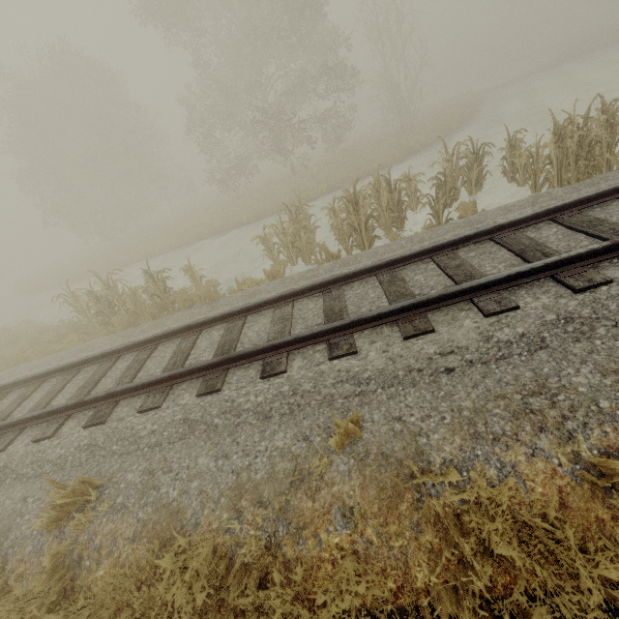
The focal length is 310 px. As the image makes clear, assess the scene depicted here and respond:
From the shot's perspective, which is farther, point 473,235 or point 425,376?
point 473,235

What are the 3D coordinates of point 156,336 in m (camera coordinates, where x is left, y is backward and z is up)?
(3.11, -6.29, -0.54)

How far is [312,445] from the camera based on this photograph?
3.27 metres

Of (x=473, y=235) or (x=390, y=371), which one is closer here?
(x=390, y=371)

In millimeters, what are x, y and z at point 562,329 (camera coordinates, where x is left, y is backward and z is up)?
(-2707, -3312, -212)

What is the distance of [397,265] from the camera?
5.50 metres

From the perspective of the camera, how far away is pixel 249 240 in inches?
604

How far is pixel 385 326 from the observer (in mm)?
4297

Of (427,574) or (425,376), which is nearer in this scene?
(427,574)

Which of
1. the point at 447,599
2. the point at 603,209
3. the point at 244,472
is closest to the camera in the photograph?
the point at 447,599

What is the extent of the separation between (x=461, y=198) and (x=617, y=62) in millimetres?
24805

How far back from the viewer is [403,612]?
7.88 ft

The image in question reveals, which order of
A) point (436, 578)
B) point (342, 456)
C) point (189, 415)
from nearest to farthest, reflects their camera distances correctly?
1. point (436, 578)
2. point (342, 456)
3. point (189, 415)

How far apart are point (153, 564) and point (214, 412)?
1.61 meters

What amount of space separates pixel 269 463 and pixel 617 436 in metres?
3.06

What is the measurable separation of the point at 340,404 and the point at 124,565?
2737 mm

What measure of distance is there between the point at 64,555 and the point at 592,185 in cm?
994

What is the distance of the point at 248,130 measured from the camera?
19422 mm

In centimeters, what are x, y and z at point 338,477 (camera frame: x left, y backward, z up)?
(-27, -295, -160)

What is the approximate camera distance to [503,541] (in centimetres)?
198

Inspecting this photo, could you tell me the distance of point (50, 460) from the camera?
451cm

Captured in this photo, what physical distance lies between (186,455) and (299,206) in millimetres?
8063
